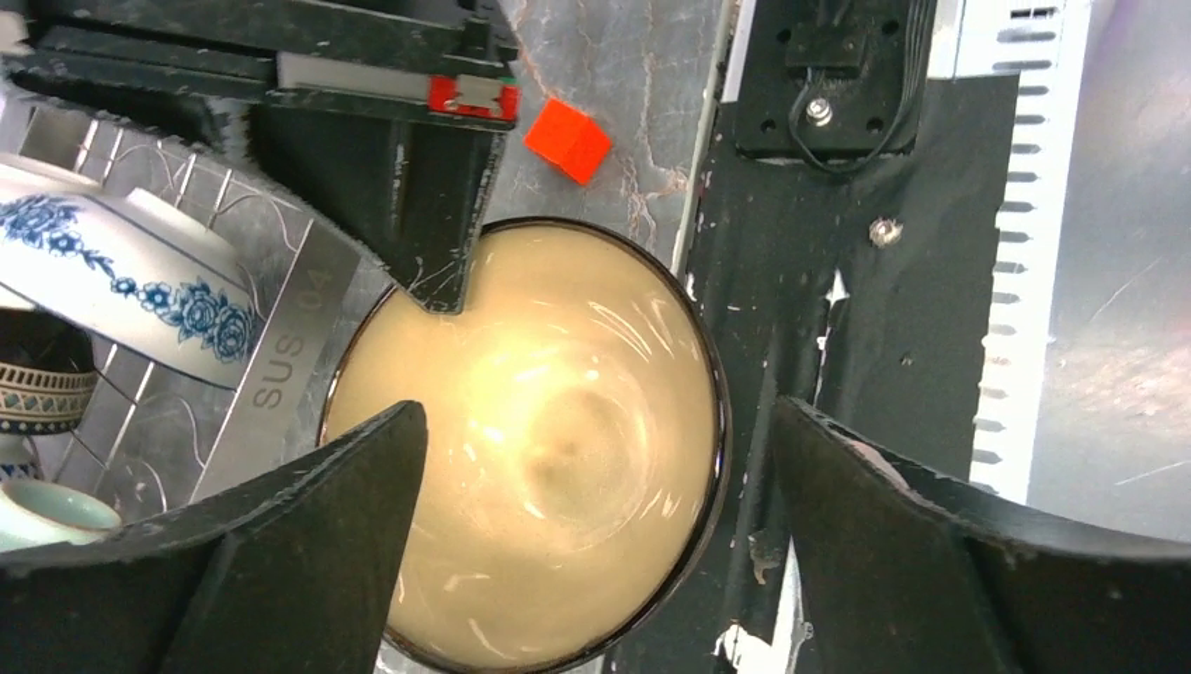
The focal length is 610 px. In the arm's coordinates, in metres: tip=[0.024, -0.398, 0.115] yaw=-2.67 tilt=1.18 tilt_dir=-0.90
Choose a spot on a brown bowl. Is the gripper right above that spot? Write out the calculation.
Brown bowl: at (572, 466)
Spot straight below the gripper: (664, 432)
Error right in the picture ≈ -0.036 m
Error up in the picture ≈ -0.010 m
Picture right, in the arm's axes = (cos(yaw), sin(yaw)) = (cos(-2.67), sin(-2.67)) = (-0.891, -0.454)
Picture up, in the arm's axes = (-sin(yaw), cos(yaw)) = (0.454, -0.891)
Move = error right · picture right + error up · picture up = -0.036 · (-0.891, -0.454) + (-0.010) · (0.454, -0.891) = (0.028, 0.025) m
Goal = tip + move = (0.024, -0.398) + (0.028, 0.025) = (0.052, -0.373) m
Length of the move = √(0.028² + 0.025²) = 0.038 m
Lined up (within 0.02 m)? 0.038 ≥ 0.02, so no
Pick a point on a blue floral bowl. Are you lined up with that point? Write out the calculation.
Blue floral bowl: at (106, 263)
Spot straight below the gripper: (664, 432)
Error right in the picture ≈ -0.196 m
Error up in the picture ≈ 0.066 m
Picture right, in the arm's axes = (cos(yaw), sin(yaw)) = (cos(-2.67), sin(-2.67)) = (-0.891, -0.454)
Picture up, in the arm's axes = (-sin(yaw), cos(yaw)) = (0.454, -0.891)
Move = error right · picture right + error up · picture up = -0.196 · (-0.891, -0.454) + 0.066 · (0.454, -0.891) = (0.205, 0.030) m
Goal = tip + move = (0.024, -0.398) + (0.205, 0.030) = (0.229, -0.368) m
Length of the move = √(0.205² + 0.030²) = 0.207 m
Lined up (within 0.02 m)? 0.207 ≥ 0.02, so no
